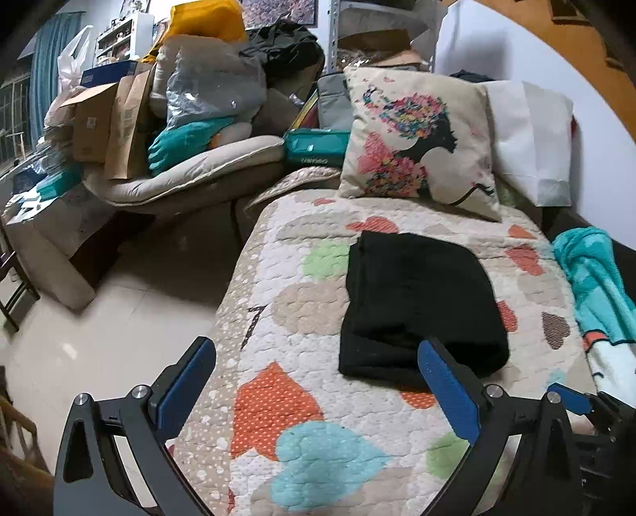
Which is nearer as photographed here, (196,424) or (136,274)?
(196,424)

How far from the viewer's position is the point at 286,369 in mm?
227

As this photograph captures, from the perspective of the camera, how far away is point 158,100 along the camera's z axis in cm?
52.2

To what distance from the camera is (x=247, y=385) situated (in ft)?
0.713

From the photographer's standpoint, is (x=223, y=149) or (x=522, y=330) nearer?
(x=522, y=330)

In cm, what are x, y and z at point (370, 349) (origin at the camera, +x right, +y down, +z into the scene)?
(5.0, 7.7, 21.6)

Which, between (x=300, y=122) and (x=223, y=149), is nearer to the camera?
(x=223, y=149)

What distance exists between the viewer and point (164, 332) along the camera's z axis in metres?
0.639

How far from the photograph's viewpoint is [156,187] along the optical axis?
1.602 feet

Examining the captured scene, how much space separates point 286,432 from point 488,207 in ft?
1.816

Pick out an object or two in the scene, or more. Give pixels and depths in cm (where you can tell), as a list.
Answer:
- white bag (533, 135)
- printed cushion (421, 139): 42.0 cm
- teal blanket (596, 286)
- heart-patterned quilt (318, 397): 20.4 cm

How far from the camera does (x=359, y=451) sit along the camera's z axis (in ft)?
0.533

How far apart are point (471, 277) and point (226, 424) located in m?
0.303

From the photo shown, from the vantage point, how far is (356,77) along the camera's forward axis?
462 millimetres

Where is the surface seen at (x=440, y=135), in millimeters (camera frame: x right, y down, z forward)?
(257, -276, 411)

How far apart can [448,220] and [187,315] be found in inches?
30.36

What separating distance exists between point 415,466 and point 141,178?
813 mm

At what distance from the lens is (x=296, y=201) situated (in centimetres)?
49.5
